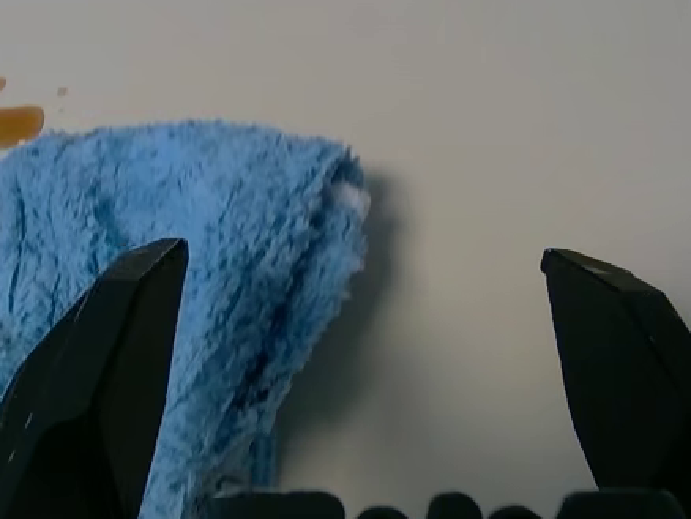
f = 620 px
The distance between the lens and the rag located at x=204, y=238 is 15 centimeters.
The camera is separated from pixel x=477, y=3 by 21 centimeters.
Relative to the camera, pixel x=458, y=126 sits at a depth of 19 centimeters.
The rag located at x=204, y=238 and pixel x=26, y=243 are 6 centimeters apart.
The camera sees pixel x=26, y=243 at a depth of 17 centimeters.
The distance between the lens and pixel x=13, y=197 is 17 centimeters.
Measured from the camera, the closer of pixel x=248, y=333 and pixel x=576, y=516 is pixel x=576, y=516.
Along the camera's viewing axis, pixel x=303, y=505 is 6 centimeters out.
